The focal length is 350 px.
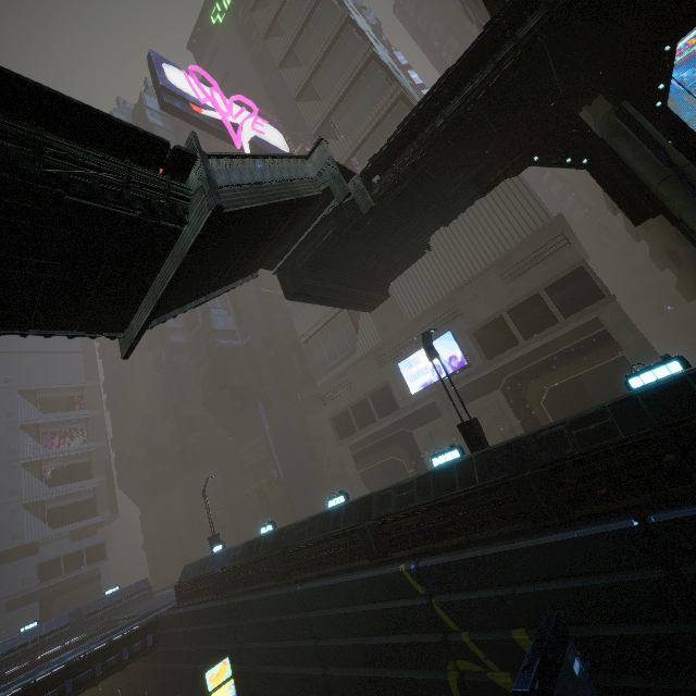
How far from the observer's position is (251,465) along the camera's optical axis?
42.1 metres

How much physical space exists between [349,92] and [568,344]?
30401 mm

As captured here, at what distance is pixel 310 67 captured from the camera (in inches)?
1436

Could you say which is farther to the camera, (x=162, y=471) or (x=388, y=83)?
(x=162, y=471)

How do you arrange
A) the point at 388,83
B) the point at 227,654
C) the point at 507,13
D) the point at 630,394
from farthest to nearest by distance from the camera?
the point at 388,83
the point at 227,654
the point at 507,13
the point at 630,394

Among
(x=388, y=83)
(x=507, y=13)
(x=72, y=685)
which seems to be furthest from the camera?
(x=388, y=83)

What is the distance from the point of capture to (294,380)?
41.7m

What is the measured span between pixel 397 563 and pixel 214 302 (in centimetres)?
4038

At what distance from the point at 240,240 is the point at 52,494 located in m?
64.5

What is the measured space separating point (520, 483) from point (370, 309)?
11.9 metres

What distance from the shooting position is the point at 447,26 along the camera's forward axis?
71.2m

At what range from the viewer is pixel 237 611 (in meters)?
16.6

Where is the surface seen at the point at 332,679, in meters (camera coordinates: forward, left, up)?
(12.53, 0.57, -11.92)

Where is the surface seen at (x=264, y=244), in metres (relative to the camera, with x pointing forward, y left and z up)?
(11.59, 2.77, 3.46)

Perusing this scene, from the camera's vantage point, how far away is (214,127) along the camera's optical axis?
30688mm

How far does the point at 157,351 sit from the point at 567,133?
190 feet

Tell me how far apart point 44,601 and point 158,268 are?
64350 millimetres

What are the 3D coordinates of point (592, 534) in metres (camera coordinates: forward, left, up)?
(7.59, -5.32, -4.07)

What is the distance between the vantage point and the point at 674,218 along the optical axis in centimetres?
967

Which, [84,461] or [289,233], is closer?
[289,233]

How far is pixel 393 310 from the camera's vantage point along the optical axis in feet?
95.9

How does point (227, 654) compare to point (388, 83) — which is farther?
point (388, 83)

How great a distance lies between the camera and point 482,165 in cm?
1298
